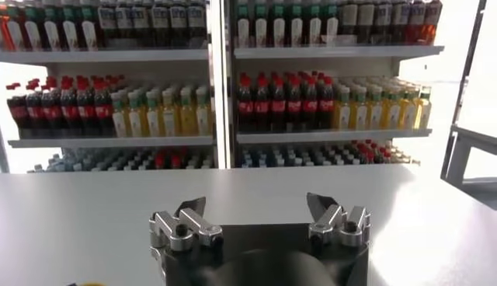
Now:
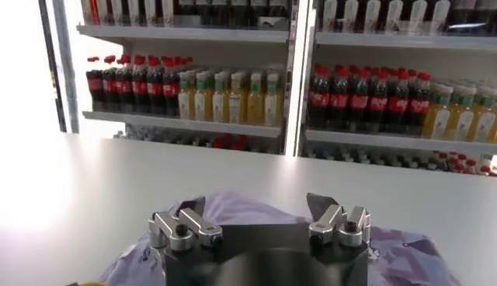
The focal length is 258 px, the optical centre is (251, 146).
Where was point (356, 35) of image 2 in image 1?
[268, 49]
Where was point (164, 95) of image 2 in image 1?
[97, 116]
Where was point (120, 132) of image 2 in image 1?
[56, 155]
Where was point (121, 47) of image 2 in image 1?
[44, 68]
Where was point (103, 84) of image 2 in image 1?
[29, 111]
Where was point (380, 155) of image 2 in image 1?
[306, 149]
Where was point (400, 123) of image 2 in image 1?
[314, 121]
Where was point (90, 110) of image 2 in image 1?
[17, 139]
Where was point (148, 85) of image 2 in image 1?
[80, 108]
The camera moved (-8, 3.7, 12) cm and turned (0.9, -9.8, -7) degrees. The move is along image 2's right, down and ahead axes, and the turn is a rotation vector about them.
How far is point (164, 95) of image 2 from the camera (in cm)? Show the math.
Same point in image 1: (97, 116)
Lens distortion: small
Corrected for the turn = (97, 116) rotated by (-0.9, 9.8, 7) degrees = (156, 108)
Disparity in y = 108 - 95 = 13 px
Pixels from centre = 108 - 146 = -38 px
Depth = (focal length * move down - pixels from centre * move ahead) / disparity = (258 * 3.7 - (-38) * 12) / 13 = (954.6 - (-456)) / 13 = 1410.6 / 13 = 108.5 cm
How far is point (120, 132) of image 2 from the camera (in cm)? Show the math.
Same point in image 1: (56, 155)
Lens distortion: small
Corrected for the turn = (56, 155) rotated by (-0.9, 9.8, 7) degrees = (118, 139)
Disparity in y = 139 - 132 = 7 px, too small to triangulate
Depth ≈ 135.6 cm
